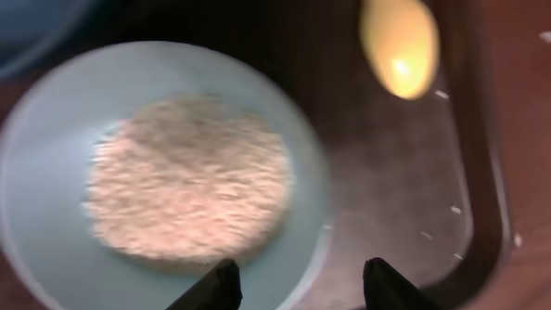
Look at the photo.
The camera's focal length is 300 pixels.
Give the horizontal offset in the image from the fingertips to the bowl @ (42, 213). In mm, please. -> left: 101 mm
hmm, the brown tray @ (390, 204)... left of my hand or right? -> right
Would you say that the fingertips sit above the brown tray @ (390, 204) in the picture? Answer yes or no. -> no
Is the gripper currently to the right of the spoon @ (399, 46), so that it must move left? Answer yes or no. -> no
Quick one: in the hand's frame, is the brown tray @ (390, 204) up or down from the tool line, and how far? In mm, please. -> down: 21 mm
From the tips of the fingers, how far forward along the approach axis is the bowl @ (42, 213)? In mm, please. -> 27 mm
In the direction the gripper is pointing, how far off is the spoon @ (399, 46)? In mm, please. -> 85 mm
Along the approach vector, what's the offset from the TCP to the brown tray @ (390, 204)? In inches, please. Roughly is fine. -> 3 in
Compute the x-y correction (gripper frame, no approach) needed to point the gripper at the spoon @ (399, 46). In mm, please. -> right: 49 mm, up: 61 mm
